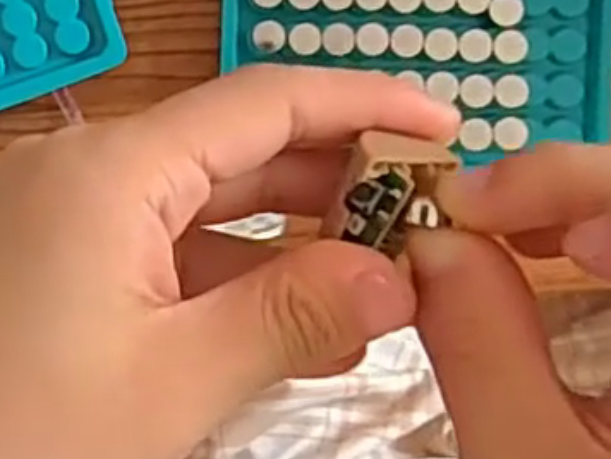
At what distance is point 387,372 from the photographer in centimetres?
41.7

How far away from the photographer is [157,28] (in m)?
0.38

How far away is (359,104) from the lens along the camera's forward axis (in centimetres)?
18.6

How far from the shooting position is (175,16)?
1.231ft

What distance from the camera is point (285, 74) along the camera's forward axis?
0.600 feet

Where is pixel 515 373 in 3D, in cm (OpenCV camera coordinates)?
(3.3, 2.3, 18.6)

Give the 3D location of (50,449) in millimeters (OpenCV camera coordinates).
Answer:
(-41, 35, 163)

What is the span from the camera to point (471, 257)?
0.610ft

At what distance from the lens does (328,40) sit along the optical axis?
1.202ft

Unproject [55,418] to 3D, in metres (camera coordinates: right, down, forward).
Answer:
(-0.040, 0.031, 0.163)

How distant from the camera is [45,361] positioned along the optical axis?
0.533 feet

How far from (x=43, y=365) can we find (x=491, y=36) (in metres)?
0.25

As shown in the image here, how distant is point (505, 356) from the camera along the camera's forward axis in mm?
185
